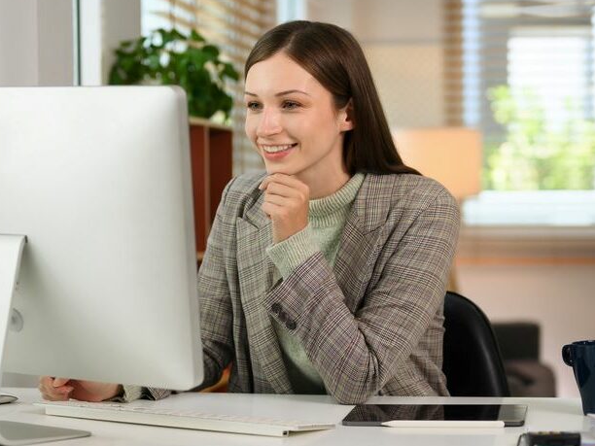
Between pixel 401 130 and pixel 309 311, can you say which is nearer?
pixel 309 311

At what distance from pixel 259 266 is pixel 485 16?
4.35 meters

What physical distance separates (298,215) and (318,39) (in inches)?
12.8

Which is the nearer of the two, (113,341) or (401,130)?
(113,341)

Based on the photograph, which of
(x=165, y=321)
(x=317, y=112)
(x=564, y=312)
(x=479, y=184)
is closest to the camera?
(x=165, y=321)

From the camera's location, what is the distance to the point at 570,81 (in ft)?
19.3

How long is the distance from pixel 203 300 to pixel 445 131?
10.2ft

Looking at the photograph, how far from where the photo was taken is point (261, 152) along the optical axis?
1.84 metres

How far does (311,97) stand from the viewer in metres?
1.83

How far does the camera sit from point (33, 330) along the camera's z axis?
146 centimetres

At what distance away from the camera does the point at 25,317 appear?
145cm

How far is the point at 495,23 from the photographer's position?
19.5 ft

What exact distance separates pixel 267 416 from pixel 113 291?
277 millimetres

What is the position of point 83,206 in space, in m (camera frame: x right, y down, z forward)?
(-0.24, -0.02, 1.38)

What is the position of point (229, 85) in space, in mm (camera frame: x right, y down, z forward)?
(-240, -490, 4450)

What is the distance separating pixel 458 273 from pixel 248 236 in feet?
13.8

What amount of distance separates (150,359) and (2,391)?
0.52 metres

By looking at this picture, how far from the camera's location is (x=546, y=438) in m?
1.32

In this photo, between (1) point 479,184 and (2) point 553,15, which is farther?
(2) point 553,15

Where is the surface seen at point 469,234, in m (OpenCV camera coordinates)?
(0.81, 0.06, 5.94)

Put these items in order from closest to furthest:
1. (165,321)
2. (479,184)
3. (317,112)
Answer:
(165,321)
(317,112)
(479,184)

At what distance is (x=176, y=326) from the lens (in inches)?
54.3

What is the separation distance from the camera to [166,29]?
3.59 m
